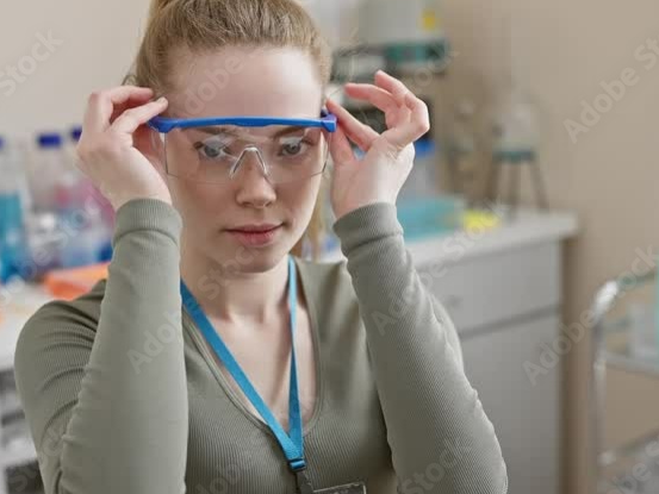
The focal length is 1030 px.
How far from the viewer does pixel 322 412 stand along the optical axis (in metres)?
1.23

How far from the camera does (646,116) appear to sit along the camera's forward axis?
2.52 meters

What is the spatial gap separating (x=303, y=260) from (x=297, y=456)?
0.35m

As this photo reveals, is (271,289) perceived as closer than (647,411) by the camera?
Yes

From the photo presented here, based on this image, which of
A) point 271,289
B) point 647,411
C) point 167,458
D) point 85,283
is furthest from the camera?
point 647,411

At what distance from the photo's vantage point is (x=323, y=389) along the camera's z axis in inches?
49.2

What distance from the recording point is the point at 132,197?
1122 millimetres

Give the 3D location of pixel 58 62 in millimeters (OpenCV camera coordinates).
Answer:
(-651, -444, 2453)

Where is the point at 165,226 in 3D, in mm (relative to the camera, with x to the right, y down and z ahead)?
(-179, -22, 1111)

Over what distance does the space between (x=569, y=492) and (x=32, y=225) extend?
1641mm

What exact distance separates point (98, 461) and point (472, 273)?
157cm

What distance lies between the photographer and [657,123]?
2.50 metres

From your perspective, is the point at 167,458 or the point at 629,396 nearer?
the point at 167,458

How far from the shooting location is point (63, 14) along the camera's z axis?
2448 mm

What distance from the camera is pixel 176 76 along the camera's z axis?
3.98 feet

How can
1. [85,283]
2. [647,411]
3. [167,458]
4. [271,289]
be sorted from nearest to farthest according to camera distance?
[167,458] → [271,289] → [85,283] → [647,411]

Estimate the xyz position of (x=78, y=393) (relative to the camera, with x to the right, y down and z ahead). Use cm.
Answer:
(-28, 16, 113)

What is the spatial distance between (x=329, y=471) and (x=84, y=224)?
46.9 inches

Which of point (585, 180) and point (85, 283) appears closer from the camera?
point (85, 283)

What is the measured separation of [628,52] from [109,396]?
1863mm

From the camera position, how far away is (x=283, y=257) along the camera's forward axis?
4.12 ft

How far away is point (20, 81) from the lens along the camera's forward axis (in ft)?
7.85

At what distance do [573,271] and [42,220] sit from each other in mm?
1396
